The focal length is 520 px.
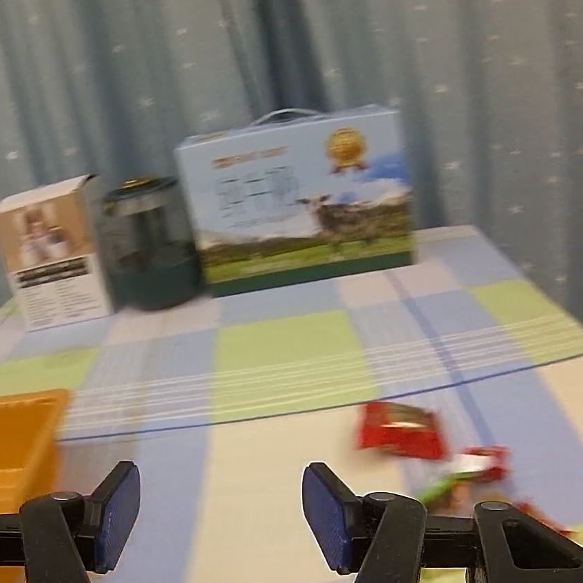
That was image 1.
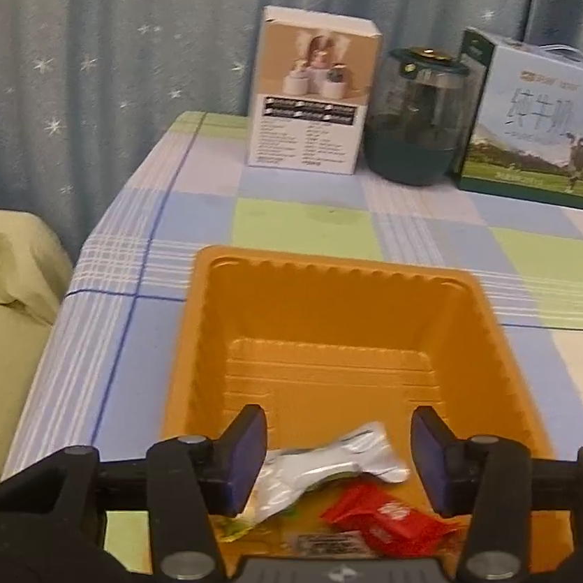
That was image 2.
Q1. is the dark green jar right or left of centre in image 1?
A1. left

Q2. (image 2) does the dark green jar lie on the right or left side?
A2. right

